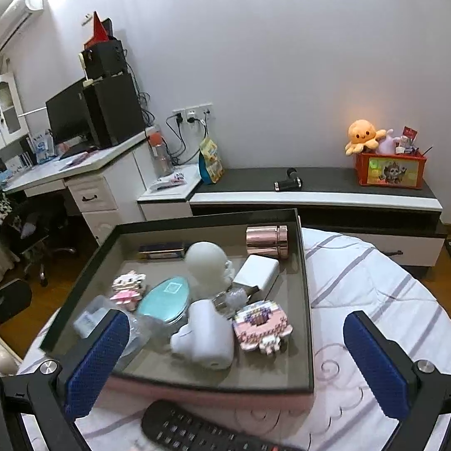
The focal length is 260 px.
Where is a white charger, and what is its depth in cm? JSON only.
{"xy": [256, 271], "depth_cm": 29.0}
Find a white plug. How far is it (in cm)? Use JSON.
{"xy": [204, 337], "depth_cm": 20.5}
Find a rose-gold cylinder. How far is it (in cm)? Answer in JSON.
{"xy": [266, 240], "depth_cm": 31.0}
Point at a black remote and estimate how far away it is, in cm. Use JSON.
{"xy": [222, 445], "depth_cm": 15.8}
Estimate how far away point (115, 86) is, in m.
1.029
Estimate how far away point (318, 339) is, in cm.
23.3
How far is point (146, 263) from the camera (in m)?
0.370
